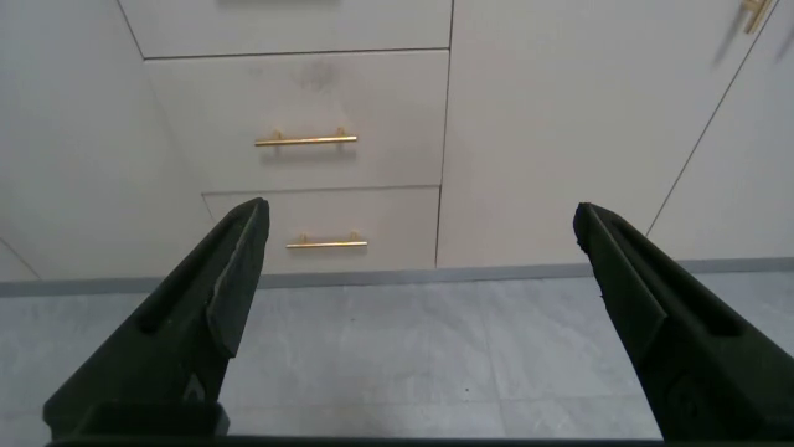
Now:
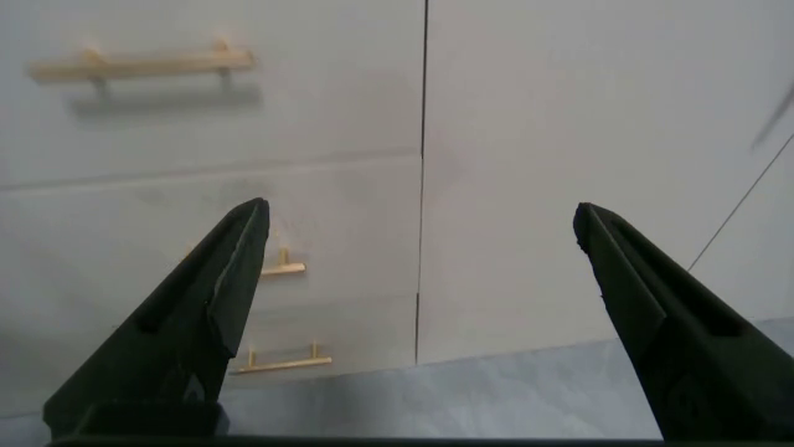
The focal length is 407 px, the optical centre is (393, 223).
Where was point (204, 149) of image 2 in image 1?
[297, 33]
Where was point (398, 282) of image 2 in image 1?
[425, 174]
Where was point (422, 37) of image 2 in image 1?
out of view
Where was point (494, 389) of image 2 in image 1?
[502, 304]
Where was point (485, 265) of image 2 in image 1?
[496, 165]
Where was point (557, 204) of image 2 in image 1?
[554, 109]
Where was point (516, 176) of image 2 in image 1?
[521, 79]
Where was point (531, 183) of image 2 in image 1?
[532, 86]
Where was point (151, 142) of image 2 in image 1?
[264, 24]
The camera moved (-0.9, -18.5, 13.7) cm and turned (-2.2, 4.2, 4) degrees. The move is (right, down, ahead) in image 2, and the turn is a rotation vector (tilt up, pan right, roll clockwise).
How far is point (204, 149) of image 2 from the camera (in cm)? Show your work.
In image 1: (297, 33)
Lens distortion: small
With the camera's turn undone = (297, 33) rotated by (2.2, -4.2, -4) degrees = (248, 18)
Parallax in y = 18 − 149 = -131 px
Pixels from centre = 18 − 223 = -205 px
Depth = (focal length × move down − pixels from centre × move ahead) / parallax = (407 × (-18.5) − (-205) × 13.7) / (-131) = (-7529.5 − (-2808.5)) / (-131) = -4721 / (-131) = 36.0 cm
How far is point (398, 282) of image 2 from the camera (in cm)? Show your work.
In image 1: (425, 174)
Lens distortion: small
With the camera's turn undone = (425, 174) rotated by (2.2, -4.2, -4) degrees = (391, 157)
Parallax in y = 157 − 282 = -125 px
Pixels from centre = 157 − 223 = -66 px
Depth = (focal length × move down − pixels from centre × move ahead) / parallax = (407 × (-18.5) − (-66) × 13.7) / (-125) = (-7529.5 − (-904.2)) / (-125) = -6625.3 / (-125) = 53.0 cm
